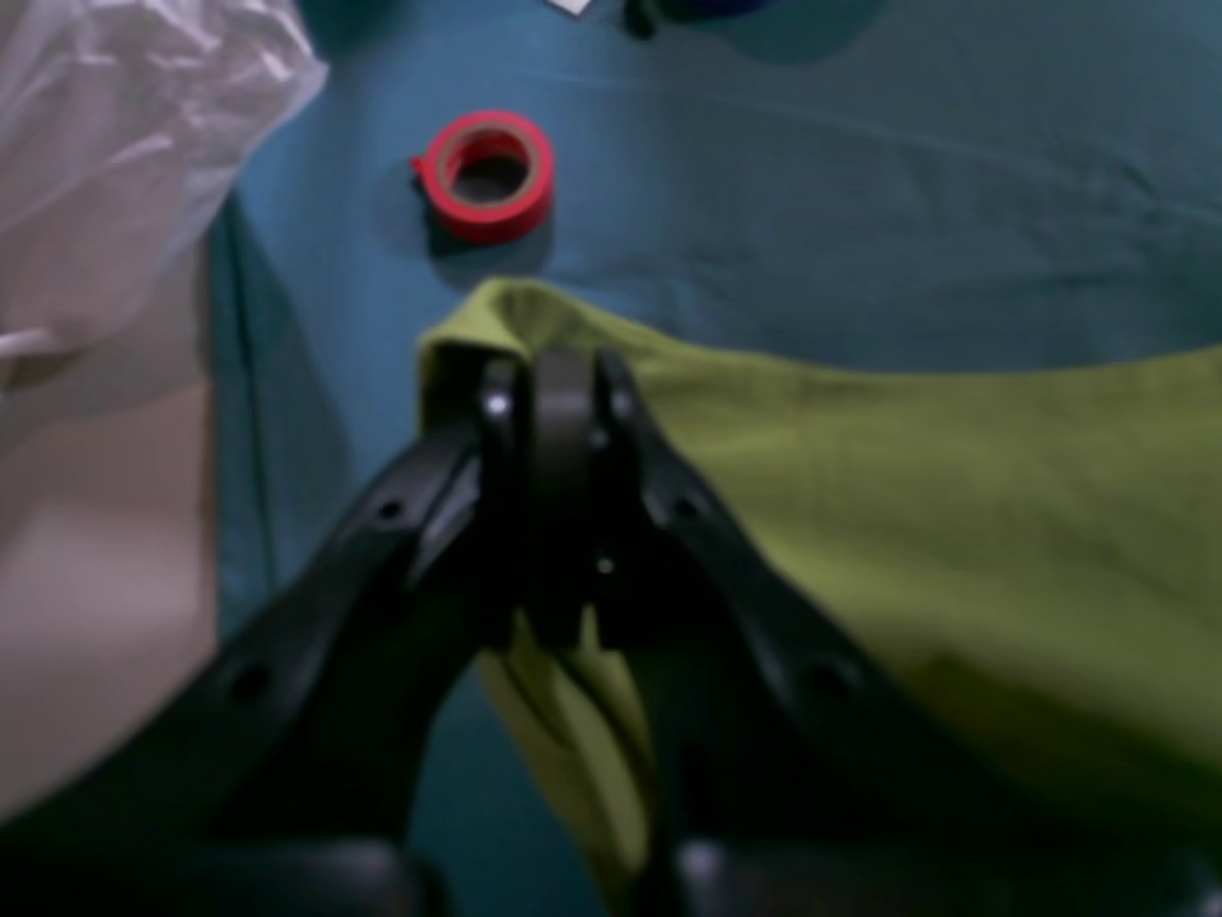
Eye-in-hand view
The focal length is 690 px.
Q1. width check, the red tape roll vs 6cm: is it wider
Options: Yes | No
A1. No

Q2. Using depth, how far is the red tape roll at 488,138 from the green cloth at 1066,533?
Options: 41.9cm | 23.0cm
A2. 23.0cm

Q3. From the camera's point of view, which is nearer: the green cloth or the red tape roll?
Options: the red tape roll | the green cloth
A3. the green cloth

